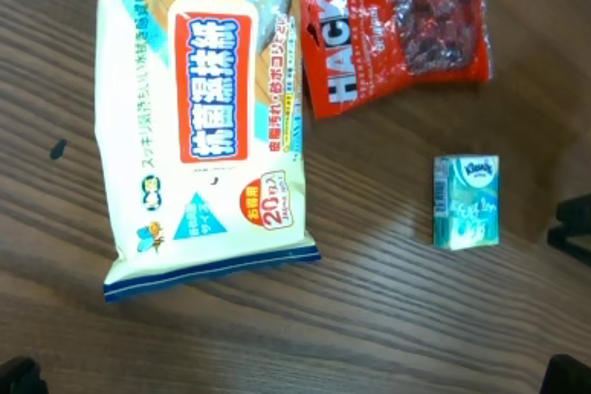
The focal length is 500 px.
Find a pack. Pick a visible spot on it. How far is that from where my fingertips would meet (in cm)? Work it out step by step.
Where the fingertips would meet: at (289, 383), depth ~ 9.5 cm
Pack: at (199, 119), depth ~ 28.5 cm
Forward = object depth - fingertip depth = 28.5 - 9.5 = 19.0 cm
Right of the fingertips ~ -5.4 cm
Down from the fingertips ~ -8.4 cm
Distance = sqrt(forward**2 + right**2 + down**2) = sqrt(19.0**2 + (-5.4)**2 + (-8.4)**2) = 21.5 cm
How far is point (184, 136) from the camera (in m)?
0.28
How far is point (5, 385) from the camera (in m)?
0.08
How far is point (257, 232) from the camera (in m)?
0.31
